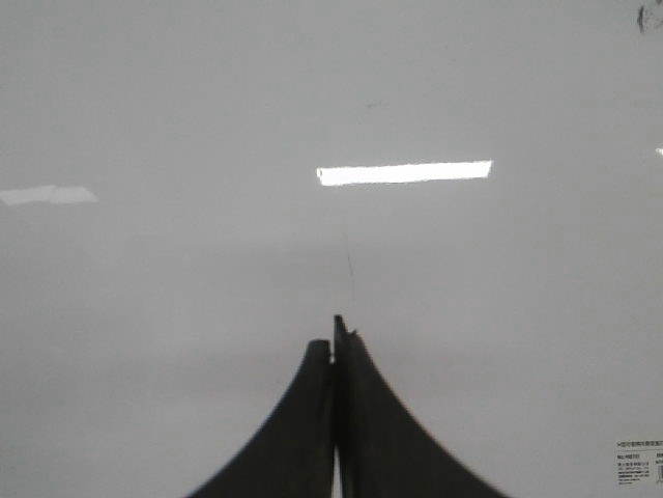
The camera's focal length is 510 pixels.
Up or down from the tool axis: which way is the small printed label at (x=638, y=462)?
down
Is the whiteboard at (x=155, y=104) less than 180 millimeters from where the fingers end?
no
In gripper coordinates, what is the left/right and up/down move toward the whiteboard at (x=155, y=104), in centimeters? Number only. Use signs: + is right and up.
[-11.3, 3.6]
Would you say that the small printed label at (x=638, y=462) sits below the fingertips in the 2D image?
yes
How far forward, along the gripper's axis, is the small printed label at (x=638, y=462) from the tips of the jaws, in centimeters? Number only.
12.6
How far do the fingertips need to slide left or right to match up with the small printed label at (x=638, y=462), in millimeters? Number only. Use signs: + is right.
168
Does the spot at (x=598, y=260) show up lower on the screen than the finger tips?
no
